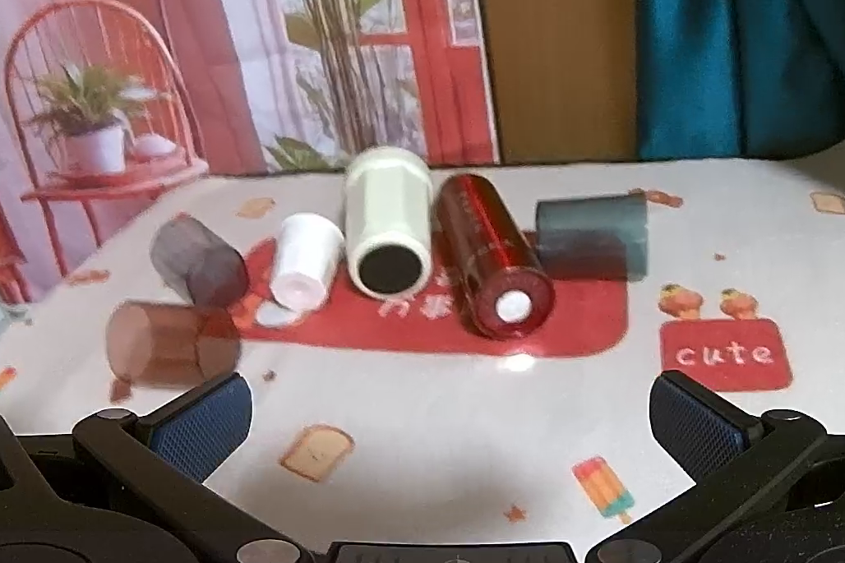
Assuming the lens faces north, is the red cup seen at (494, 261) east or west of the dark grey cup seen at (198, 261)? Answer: East
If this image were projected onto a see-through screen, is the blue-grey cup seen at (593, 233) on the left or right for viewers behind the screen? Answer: Left
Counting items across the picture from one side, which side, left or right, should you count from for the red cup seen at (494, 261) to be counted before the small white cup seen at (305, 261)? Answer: Right
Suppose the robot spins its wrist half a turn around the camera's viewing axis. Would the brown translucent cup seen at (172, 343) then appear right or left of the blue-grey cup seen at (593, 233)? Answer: Right
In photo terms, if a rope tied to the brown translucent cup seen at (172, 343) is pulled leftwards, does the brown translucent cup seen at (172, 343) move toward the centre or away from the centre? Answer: Away from the centre
